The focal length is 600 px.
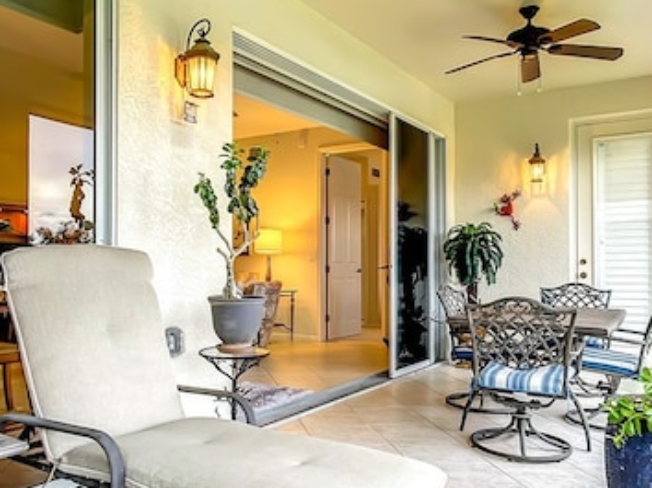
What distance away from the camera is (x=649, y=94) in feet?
19.1

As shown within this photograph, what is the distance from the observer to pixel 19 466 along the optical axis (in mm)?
2673

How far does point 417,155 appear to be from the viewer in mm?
5963

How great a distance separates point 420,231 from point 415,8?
2373 millimetres

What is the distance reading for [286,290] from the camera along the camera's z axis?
7.88m

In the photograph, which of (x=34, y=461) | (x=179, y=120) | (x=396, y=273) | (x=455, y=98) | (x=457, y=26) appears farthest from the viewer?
(x=455, y=98)

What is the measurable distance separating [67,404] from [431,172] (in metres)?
4.85

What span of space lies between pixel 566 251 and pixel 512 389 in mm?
3330

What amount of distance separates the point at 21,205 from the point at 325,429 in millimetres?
2187

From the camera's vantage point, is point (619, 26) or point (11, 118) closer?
point (11, 118)

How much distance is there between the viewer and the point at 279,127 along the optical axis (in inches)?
302

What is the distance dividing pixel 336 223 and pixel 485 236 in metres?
2.28

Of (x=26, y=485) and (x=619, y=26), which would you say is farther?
(x=619, y=26)

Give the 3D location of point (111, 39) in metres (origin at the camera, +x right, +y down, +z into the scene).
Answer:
(-1.01, -0.96, 2.77)

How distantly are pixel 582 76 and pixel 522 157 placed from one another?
985mm

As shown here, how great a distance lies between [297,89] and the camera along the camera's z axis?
4.36m

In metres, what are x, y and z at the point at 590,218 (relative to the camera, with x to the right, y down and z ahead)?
(2.67, -0.26, 6.16)

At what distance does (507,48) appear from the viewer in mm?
5000

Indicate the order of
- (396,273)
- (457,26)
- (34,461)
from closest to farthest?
1. (34,461)
2. (457,26)
3. (396,273)

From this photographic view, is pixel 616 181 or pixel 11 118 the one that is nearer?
pixel 11 118

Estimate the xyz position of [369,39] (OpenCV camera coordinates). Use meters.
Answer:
(0.34, -1.64, 4.82)

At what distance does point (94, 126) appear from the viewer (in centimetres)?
276

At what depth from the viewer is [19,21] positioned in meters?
2.78
